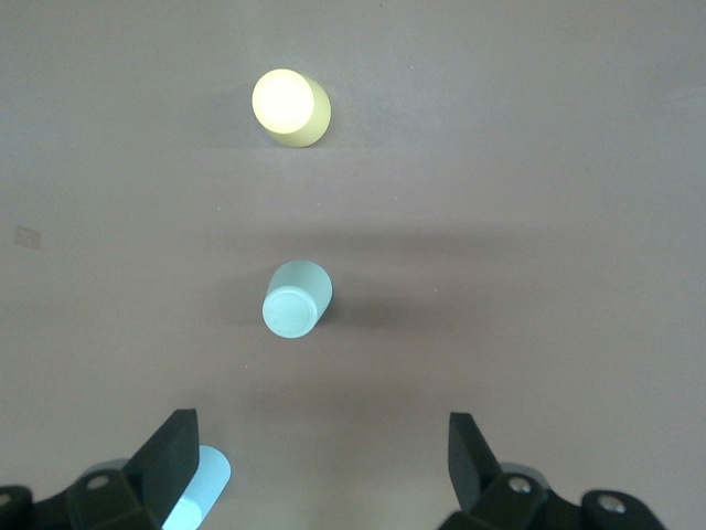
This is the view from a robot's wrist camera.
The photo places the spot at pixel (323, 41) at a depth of 450 millimeters.
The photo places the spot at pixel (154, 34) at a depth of 451 millimeters.
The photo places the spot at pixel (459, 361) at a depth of 533 millimeters.
